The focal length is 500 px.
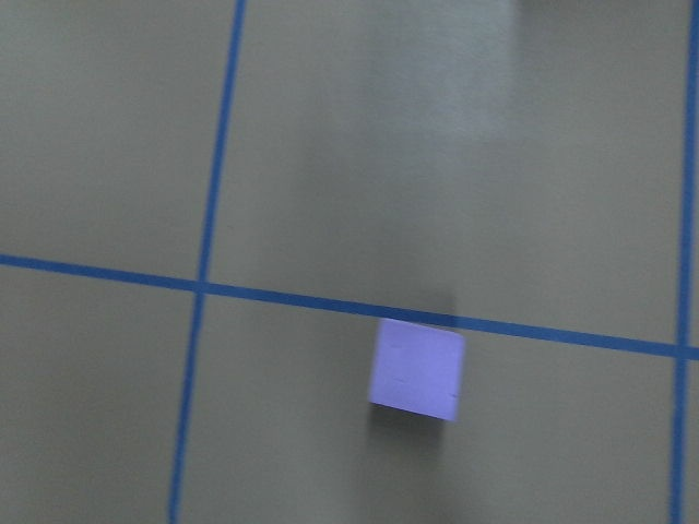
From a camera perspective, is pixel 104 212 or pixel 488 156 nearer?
pixel 488 156

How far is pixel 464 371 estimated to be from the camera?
421 millimetres

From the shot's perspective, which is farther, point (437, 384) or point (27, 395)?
point (27, 395)

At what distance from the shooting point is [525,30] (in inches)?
17.45

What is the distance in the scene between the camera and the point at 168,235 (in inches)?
18.45

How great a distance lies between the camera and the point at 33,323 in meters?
0.480

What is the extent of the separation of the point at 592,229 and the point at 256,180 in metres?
0.296

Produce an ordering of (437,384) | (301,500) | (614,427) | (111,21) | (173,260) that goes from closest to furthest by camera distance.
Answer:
(437,384), (614,427), (301,500), (173,260), (111,21)

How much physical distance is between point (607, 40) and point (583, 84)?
4.4 cm

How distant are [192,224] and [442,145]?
23.8cm

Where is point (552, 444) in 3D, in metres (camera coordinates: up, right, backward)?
(-0.150, 0.164, -0.407)

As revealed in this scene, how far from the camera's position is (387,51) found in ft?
1.505

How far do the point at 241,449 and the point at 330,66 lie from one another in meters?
0.354

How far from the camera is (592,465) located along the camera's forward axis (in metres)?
0.402

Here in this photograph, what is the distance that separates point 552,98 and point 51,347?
50.9 cm

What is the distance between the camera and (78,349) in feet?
1.547

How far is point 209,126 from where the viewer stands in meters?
0.473

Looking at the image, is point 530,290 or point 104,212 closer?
point 530,290

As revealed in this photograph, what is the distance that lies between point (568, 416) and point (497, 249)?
0.147 meters

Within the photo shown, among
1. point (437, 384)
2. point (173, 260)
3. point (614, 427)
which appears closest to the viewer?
point (437, 384)

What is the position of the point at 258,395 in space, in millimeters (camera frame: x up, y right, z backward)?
(-119, -81, -444)

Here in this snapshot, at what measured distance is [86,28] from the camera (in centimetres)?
50.1

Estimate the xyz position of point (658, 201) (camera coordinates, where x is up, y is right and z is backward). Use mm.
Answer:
(49, 254, -415)
